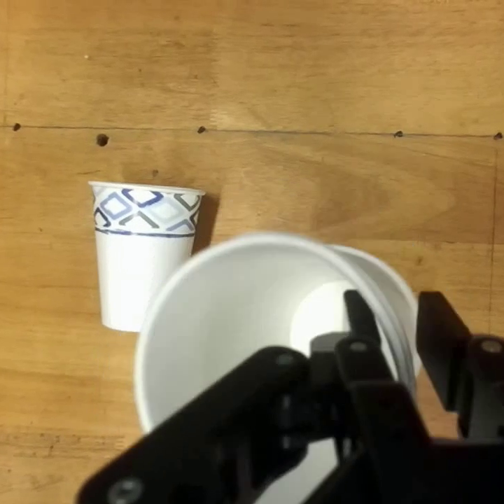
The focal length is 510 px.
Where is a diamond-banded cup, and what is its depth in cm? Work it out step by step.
Pixel: (141, 273)
Opposite edges: (136, 331), (147, 185)
Size in pixels = √((147 - 136)² + (331 - 185)²) = 146 px
Actual size ≈ 9.6 cm
Distance from the camera = focal length × actual size / size in pixels = 510 × 9.6 / 146 = 33.5 cm
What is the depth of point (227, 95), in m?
0.38
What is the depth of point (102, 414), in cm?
39.2
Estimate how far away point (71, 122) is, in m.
0.39
